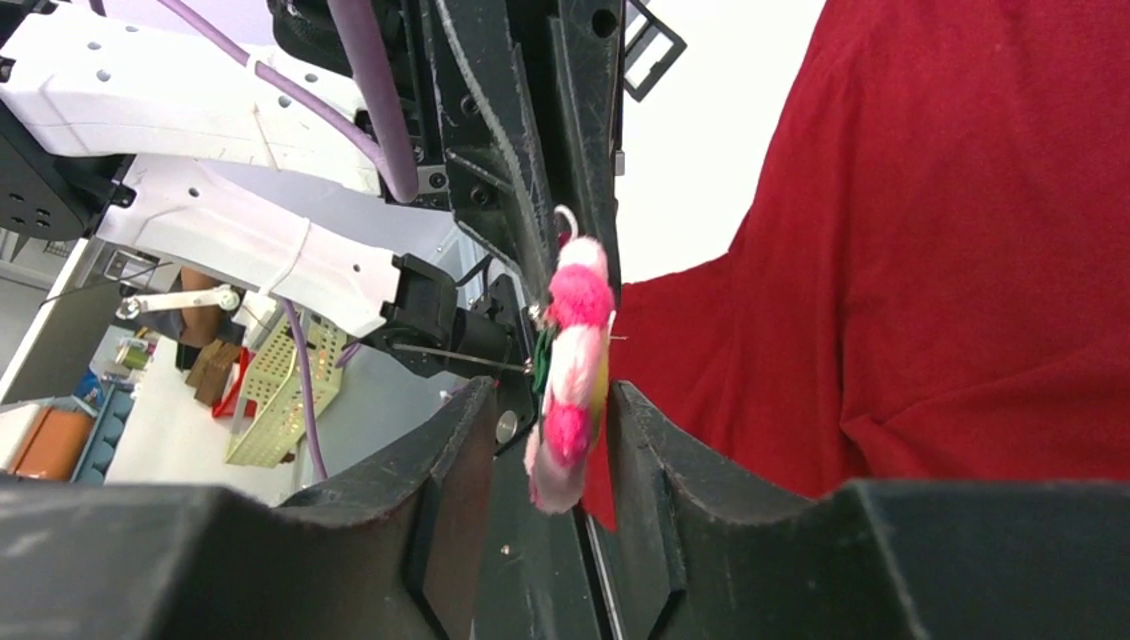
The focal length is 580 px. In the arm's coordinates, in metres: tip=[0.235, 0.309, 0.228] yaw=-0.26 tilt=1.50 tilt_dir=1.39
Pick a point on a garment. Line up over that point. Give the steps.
Garment: pixel (896, 340)
Going straight down, the gripper lands at: (887, 528)
Offset right in the image ≈ 0.032 m
Offset up in the image ≈ 0.089 m
Image right, in the arm's axes = (cos(yaw), sin(yaw)) = (cos(-0.26), sin(-0.26)) = (0.966, -0.257)
Image up, in the arm's axes = (-sin(yaw), cos(yaw)) = (0.257, 0.966)
Move = offset right × image right + offset up × image up = 0.032 × (0.966, -0.257) + 0.089 × (0.257, 0.966) = (0.054, 0.078) m
Goal = tip + move = (0.235, 0.309) + (0.054, 0.078) = (0.289, 0.387) m
Distance to move = √(0.054² + 0.078²) = 0.095 m
Lined up before moving (within 0.02 m)? 0.095 ≥ 0.02, so no
